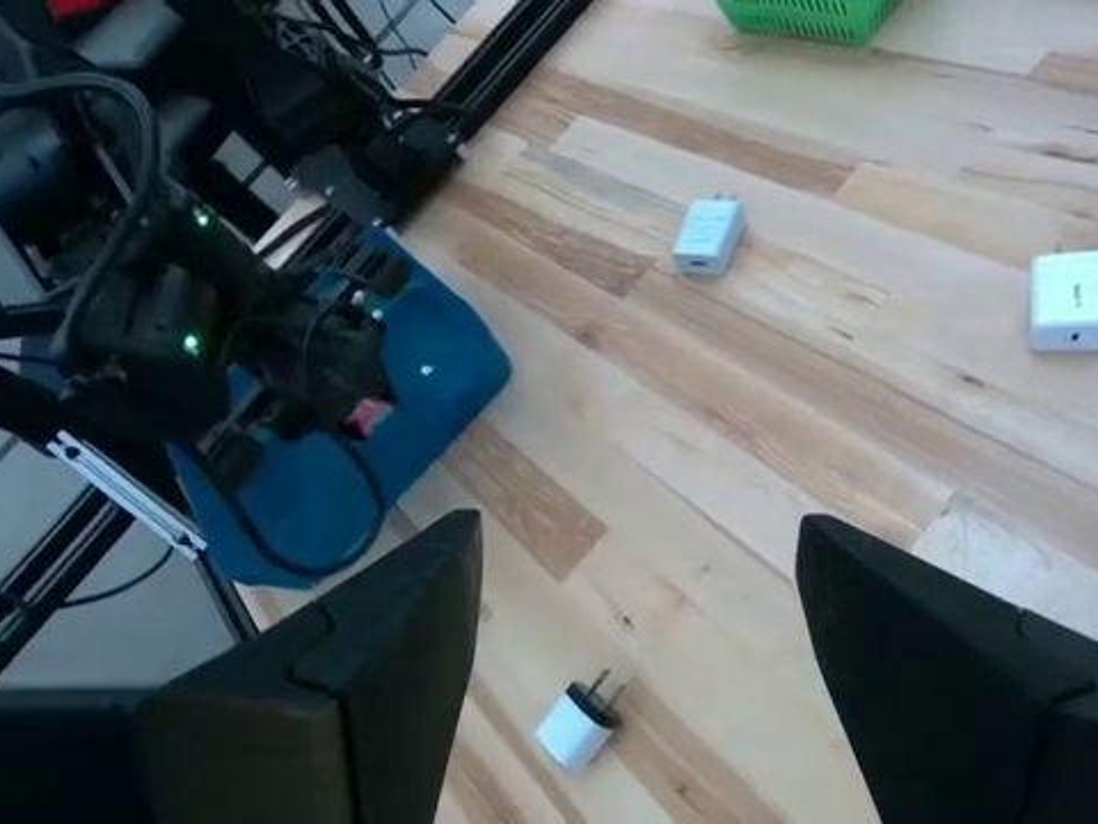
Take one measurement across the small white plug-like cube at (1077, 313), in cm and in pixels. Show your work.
True span ≈ 5.1 cm
Endpoints: (1077, 252), (1077, 351)
Span in the image = 351 - 252 = 99 px
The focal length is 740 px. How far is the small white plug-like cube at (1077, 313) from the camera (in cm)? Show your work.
Depth = focal length * true span / span in the image = 740 * 5.1 / 99 = 38.1 cm
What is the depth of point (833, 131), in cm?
52.8
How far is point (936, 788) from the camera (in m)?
0.072
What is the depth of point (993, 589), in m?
0.356
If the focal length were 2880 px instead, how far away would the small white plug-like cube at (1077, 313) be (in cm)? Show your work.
Depth = focal length * true span / span in the image = 2880 * 5.1 / 99 = 148.4 cm
